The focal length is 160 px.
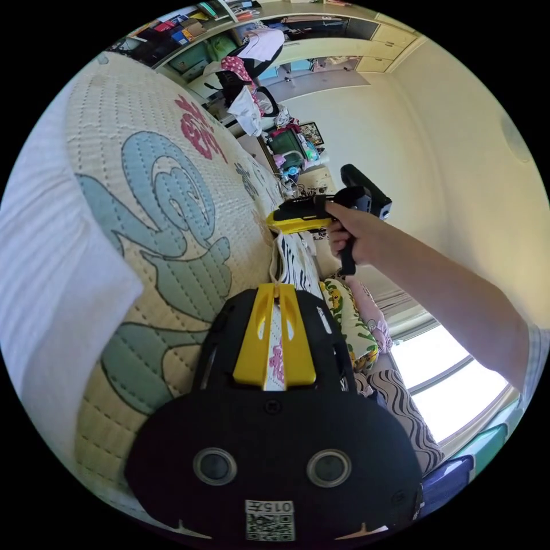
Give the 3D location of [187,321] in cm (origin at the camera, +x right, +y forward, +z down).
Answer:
(-4.4, 7.0, 2.0)

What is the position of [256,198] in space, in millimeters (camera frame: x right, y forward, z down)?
(-39, 274, -153)

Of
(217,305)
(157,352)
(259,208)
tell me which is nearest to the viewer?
(157,352)

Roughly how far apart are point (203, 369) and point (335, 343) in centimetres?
6.5

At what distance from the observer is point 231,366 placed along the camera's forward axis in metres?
0.065

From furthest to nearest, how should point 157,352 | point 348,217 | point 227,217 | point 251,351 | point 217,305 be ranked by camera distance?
point 348,217 > point 227,217 > point 217,305 > point 251,351 > point 157,352

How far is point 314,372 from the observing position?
0.063 metres

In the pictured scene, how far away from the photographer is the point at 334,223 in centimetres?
22.2

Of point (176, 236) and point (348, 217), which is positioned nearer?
point (176, 236)

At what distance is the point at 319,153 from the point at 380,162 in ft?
2.768

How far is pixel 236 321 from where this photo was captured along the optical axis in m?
0.087

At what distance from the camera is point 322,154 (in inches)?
56.31

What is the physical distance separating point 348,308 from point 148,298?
1.441m

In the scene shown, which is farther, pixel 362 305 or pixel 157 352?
pixel 362 305

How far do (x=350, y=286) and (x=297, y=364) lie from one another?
1.868 m

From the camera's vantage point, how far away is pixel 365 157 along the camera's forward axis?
4.795 feet

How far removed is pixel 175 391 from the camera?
1.92 inches

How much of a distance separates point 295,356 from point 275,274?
0.147 meters

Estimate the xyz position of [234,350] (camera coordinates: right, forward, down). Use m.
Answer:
(-0.021, 0.072, 0.033)

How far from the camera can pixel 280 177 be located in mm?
1282

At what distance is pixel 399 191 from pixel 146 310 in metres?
2.587

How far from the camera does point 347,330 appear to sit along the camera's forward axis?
46.71 inches
